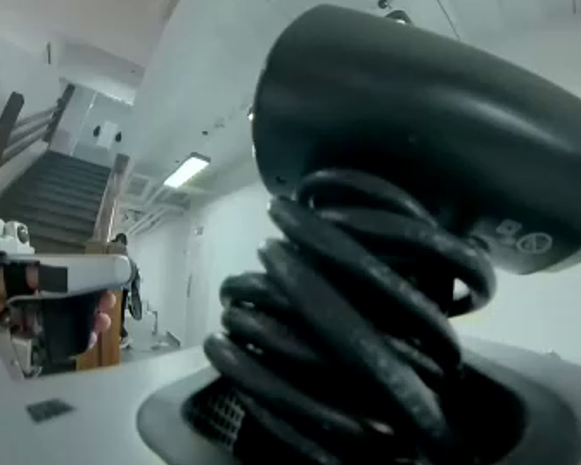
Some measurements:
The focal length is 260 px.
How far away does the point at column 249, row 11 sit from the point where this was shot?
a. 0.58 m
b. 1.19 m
b.
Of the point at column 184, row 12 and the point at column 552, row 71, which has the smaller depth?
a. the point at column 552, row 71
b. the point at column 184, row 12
a.
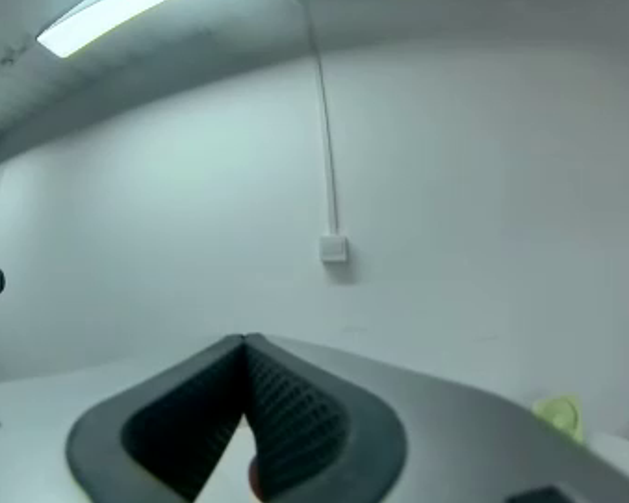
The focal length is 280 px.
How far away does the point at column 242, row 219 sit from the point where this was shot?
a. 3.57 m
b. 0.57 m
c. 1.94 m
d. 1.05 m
d.
